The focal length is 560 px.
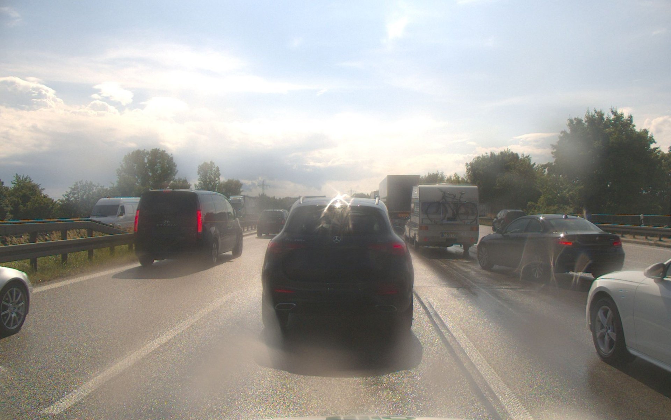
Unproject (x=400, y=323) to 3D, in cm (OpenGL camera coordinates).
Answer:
(72, -134, -679)

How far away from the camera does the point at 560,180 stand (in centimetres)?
5413

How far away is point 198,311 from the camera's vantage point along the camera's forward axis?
8420 mm

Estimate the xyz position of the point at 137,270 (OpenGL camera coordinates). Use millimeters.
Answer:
(-5005, -1497, -13852)

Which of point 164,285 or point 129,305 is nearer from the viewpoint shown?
point 129,305

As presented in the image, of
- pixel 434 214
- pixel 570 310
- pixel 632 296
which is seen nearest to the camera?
pixel 632 296

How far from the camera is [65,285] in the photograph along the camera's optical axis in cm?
1121

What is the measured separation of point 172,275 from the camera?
12889 millimetres

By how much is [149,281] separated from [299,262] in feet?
21.2

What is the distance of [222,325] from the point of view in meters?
7.37

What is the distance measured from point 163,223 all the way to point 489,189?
204 ft

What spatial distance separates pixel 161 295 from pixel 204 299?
834 millimetres

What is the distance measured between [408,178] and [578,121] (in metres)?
14.9

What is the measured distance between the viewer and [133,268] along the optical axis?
1456 centimetres

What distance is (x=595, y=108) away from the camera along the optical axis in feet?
151

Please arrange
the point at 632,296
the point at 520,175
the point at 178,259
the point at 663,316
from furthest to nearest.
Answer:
the point at 520,175 > the point at 178,259 > the point at 632,296 > the point at 663,316

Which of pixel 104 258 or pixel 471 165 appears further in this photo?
pixel 471 165

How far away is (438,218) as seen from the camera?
19959 mm

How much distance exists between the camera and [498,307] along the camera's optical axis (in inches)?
353

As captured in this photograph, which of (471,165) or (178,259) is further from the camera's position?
(471,165)

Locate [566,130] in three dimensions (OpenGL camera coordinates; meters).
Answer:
(18.23, 5.90, -45.59)

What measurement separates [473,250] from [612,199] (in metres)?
31.3

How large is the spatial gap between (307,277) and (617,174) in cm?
4164
